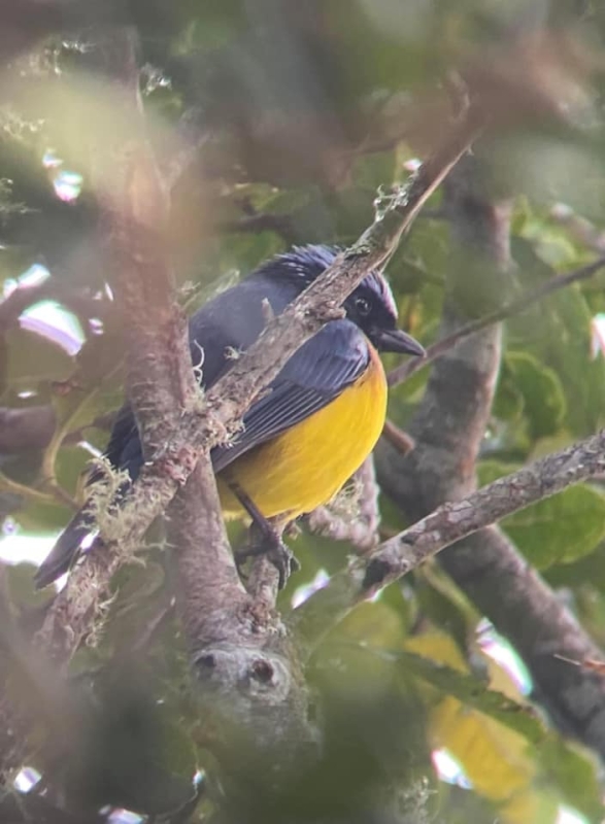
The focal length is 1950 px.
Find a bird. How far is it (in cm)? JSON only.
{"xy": [292, 406], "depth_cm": 67.4}
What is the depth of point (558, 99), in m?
0.322
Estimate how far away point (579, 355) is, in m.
0.693
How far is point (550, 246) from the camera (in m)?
0.726
